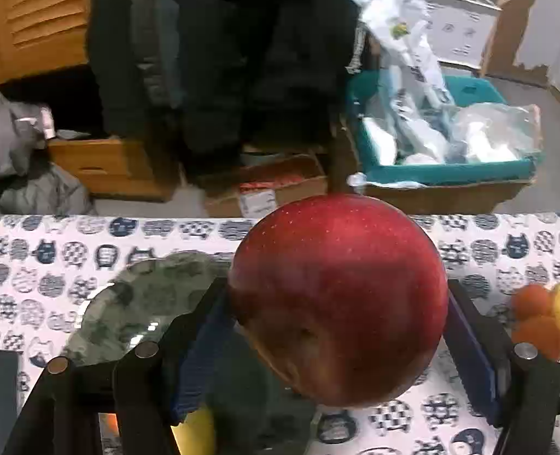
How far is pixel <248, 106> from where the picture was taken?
The z-distance from the camera to pixel <248, 106> is 62.0cm.
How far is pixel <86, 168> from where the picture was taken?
The z-distance from the camera to pixel <86, 168> is 79.5cm.
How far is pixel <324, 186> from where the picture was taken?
The z-distance from the camera to pixel <324, 186> is 73.4cm.
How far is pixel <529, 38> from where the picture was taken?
The z-distance from the camera to pixel <529, 38> is 116.8cm.
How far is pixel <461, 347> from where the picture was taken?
The z-distance from the camera to pixel <461, 347> is 8.2cm.
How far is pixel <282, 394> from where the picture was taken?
The z-distance from the camera to pixel <282, 394> is 28.2cm.
